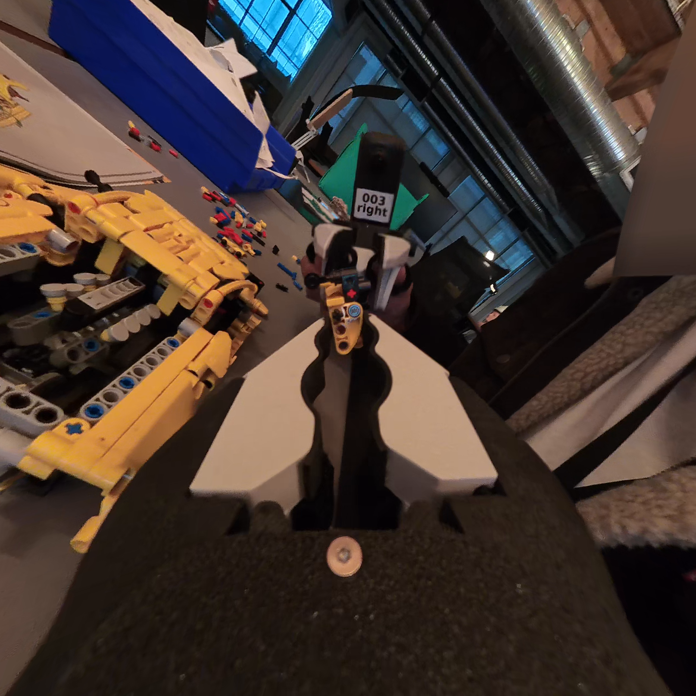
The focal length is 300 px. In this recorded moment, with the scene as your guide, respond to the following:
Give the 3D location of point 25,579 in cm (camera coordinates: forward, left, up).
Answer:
(9.7, 10.3, -7.4)

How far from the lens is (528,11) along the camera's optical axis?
2.458 meters

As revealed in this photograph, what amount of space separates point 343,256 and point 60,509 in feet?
0.769

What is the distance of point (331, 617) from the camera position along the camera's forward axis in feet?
0.142

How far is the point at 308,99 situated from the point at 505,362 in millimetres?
3239

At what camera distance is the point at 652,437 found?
0.715 ft

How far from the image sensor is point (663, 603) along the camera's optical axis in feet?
0.506

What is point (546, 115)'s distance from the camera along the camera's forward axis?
3948 millimetres

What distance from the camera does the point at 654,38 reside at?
2.654 metres

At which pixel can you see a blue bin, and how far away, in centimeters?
(156, 78), 39.0 centimeters

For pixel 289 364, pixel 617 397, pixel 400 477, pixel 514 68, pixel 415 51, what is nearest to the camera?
pixel 400 477

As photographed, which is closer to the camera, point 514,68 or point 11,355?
point 11,355

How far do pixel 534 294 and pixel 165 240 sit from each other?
380mm

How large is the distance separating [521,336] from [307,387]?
1.066 ft

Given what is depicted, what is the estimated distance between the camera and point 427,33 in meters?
4.284

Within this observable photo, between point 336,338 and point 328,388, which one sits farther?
point 328,388

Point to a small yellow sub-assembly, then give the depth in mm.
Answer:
[344, 306], 138 mm

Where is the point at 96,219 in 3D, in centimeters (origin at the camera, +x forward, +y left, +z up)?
(13.0, 10.8, 5.5)

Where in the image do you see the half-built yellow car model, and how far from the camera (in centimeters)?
[148,237], 14.3 centimeters

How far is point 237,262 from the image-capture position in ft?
0.621
